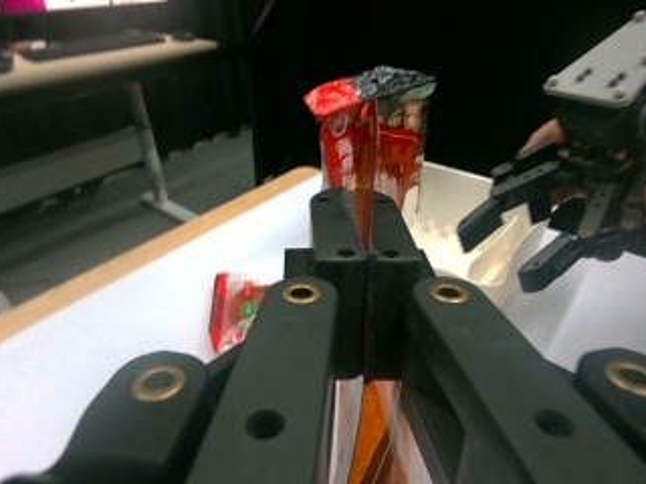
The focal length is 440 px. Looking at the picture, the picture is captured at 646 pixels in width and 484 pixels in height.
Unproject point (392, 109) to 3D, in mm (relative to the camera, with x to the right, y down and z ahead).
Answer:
(76, -145, 481)

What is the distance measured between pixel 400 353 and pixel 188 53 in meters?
1.45

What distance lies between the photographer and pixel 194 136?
8.485 ft

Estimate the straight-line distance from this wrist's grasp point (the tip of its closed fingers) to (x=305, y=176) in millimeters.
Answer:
678

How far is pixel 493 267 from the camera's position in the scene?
1.566 ft

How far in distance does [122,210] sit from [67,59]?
82.3 centimetres

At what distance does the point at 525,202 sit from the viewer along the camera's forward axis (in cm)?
32.0

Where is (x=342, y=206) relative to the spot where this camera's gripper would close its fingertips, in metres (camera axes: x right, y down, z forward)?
(0.001, -0.005, 0.010)

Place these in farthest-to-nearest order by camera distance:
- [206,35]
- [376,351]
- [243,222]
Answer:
1. [206,35]
2. [243,222]
3. [376,351]

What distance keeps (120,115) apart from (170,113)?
1.163 ft

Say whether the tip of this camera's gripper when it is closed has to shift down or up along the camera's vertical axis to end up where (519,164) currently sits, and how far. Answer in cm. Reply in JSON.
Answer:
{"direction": "up", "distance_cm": 5.4}

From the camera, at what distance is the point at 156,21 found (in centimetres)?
200.9

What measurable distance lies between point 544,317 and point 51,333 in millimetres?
508

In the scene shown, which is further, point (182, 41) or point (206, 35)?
point (206, 35)

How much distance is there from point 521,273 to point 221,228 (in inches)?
17.26

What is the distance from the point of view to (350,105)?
44.2cm

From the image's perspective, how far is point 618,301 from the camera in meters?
0.47

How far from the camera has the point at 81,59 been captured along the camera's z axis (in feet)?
4.38

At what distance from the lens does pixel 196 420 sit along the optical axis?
5.5 centimetres

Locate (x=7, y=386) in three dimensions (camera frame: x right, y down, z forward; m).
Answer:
(-0.285, 0.130, 0.390)

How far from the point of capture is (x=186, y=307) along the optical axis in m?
0.48

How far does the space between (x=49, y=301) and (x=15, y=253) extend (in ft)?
5.14

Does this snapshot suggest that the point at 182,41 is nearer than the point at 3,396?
No

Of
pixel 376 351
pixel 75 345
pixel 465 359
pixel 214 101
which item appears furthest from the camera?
pixel 214 101

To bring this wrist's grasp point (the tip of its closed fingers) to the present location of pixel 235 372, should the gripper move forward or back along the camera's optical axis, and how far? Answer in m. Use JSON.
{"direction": "back", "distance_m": 0.048}

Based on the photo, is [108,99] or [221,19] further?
[221,19]

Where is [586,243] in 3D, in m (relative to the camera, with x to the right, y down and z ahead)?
(0.162, 0.001, 0.268)
